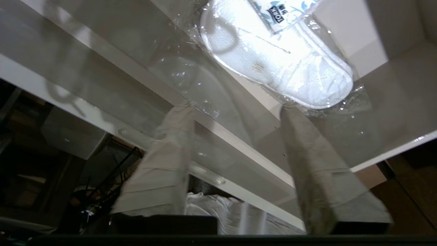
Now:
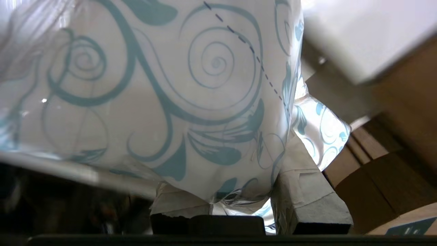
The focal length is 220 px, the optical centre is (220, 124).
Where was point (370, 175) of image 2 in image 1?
[402, 189]
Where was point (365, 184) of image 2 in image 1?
[395, 198]
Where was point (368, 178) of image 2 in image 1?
[399, 192]
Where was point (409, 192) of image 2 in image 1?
out of view
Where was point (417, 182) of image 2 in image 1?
out of view
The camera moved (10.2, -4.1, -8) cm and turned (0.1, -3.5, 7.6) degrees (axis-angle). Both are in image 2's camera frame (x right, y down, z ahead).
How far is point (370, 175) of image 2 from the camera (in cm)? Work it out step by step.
In image 1: (402, 189)
Lens distortion: small
Corrected for the turn = (402, 189) rotated by (-0.1, 3.5, -7.6) degrees = (434, 166)
Parallax in x = 434 - 370 = 64 px
Pixels from centre = 434 - 220 = 214 px
Depth = (focal length · move right - pixels from centre · move ahead) / parallax = (220 · 10.2 - 214 · (-8)) / 64 = (2244 - (-1712)) / 64 = 3956 / 64 = 61.8 cm
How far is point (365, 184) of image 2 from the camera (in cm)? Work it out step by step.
In image 1: (395, 198)
Lens distortion: small
Corrected for the turn = (395, 198) rotated by (-0.1, 3.5, -7.6) degrees = (427, 176)
Parallax in x = 427 - 365 = 62 px
Pixels from centre = 427 - 220 = 207 px
Depth = (focal length · move right - pixels from centre · move ahead) / parallax = (220 · 10.2 - 207 · (-8)) / 62 = (2244 - (-1656)) / 62 = 3900 / 62 = 62.9 cm
